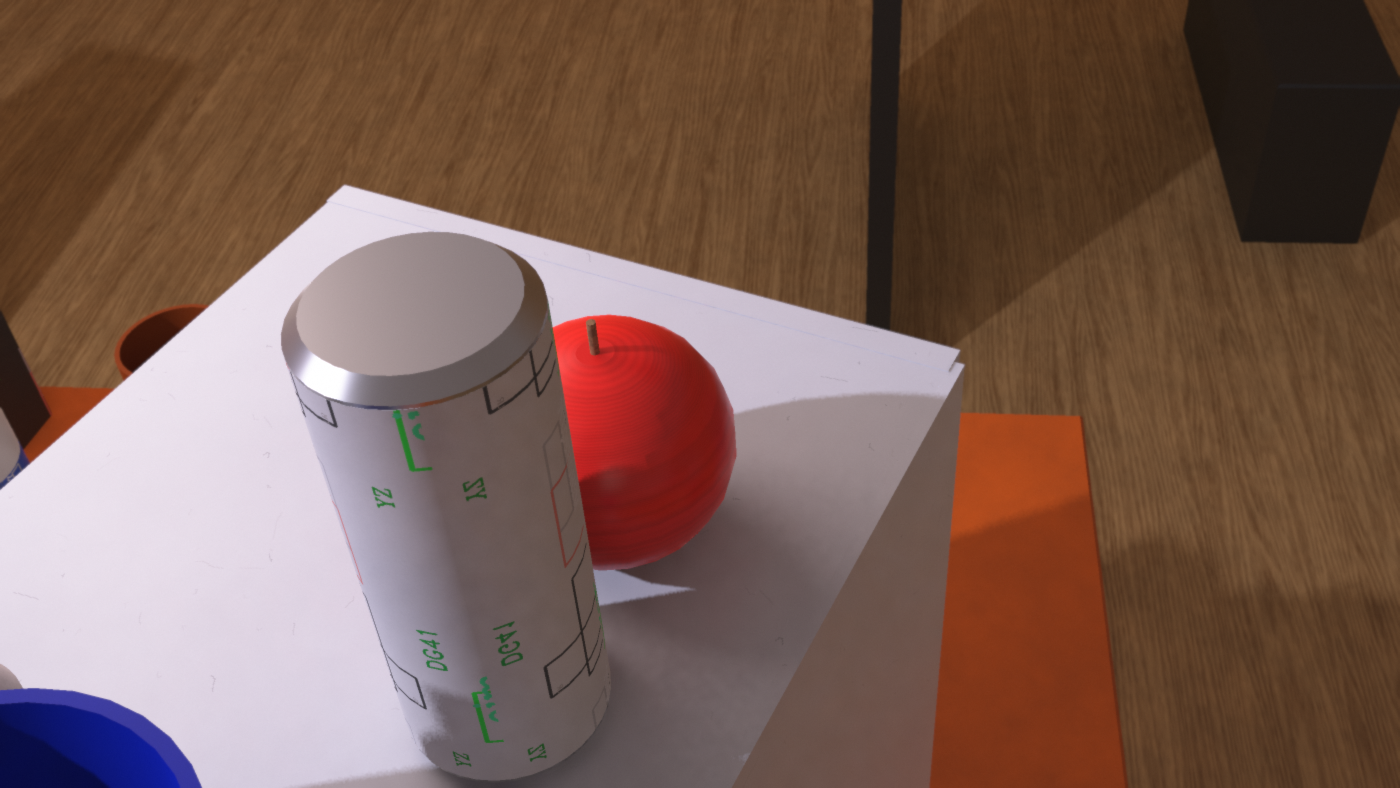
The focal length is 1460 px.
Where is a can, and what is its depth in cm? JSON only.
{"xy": [457, 495], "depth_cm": 28.9}
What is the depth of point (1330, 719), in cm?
167.0
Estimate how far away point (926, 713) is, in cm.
57.3
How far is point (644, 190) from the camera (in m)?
2.528
